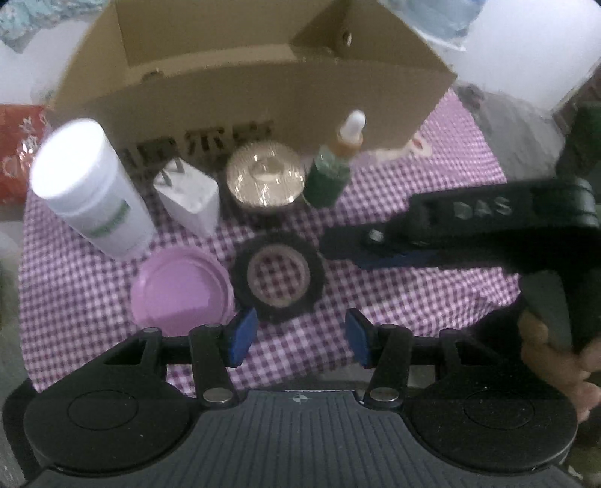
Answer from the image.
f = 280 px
Flicking between left and right images of a stereo camera here, which would appear to jump less: the white bottle located at (x=78, y=173) or the pink lid located at (x=182, y=288)?

The pink lid.

Which direction, left or right as seen in the image, should the white bottle located at (x=78, y=173) be nudged to get it farther from the black tape roll located at (x=268, y=312)?

Left.

To make the white bottle located at (x=78, y=173)'s bounding box enclose the black tape roll located at (x=268, y=312) as well, do you extend it on the left or right side?

Right.

